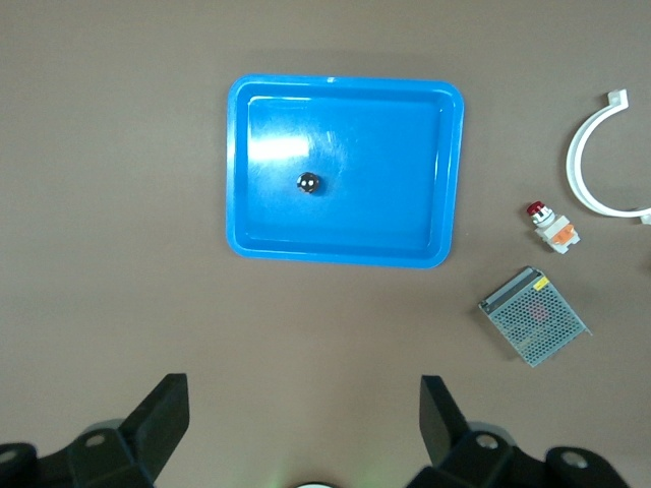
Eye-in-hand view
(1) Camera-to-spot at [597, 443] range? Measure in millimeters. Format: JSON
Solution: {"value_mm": 645}
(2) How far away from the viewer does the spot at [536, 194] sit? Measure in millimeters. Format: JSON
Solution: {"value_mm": 586}
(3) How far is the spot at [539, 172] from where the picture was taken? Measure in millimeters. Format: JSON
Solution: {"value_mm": 580}
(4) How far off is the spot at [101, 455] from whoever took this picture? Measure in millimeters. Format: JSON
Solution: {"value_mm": 98}
